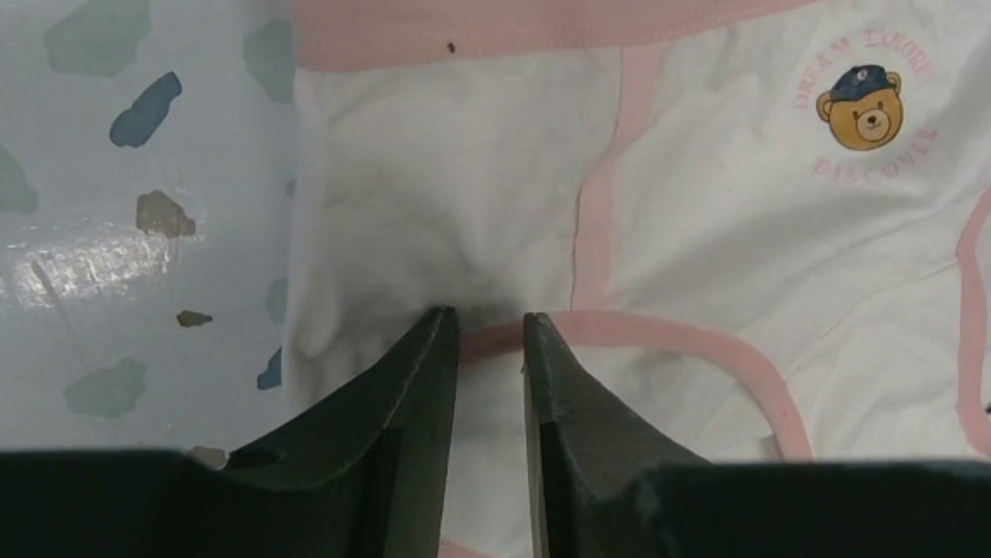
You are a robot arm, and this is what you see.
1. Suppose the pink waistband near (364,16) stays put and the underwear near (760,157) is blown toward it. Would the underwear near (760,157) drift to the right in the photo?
no
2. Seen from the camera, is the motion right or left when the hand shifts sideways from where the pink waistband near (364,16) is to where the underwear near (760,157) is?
right
